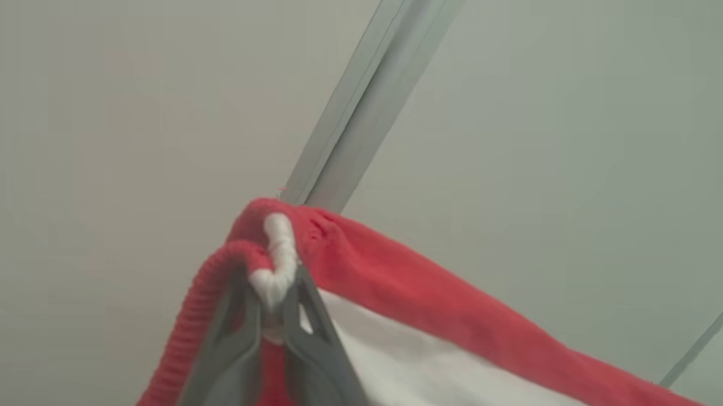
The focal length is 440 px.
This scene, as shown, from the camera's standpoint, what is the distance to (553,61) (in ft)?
1.61

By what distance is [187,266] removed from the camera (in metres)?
0.37

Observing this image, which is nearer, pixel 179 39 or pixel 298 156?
pixel 179 39

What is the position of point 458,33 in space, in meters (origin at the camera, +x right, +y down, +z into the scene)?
(0.084, -0.149, 0.420)

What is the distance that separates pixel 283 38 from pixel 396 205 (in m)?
0.21

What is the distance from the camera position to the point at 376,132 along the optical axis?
1.377 feet

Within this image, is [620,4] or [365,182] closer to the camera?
[365,182]

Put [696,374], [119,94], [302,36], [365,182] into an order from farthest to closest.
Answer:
1. [696,374]
2. [365,182]
3. [302,36]
4. [119,94]

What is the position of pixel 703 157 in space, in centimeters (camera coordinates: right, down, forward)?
(49.4, -6.6, 73.9)

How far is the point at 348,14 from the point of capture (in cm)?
35.3

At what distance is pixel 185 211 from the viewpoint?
0.34 metres

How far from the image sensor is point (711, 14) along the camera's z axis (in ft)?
1.96

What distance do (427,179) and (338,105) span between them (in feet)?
0.44

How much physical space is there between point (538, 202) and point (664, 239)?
34.5 cm

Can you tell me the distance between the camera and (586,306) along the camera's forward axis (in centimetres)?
75.3

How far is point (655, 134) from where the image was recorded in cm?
63.7

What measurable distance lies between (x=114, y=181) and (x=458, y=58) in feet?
1.04
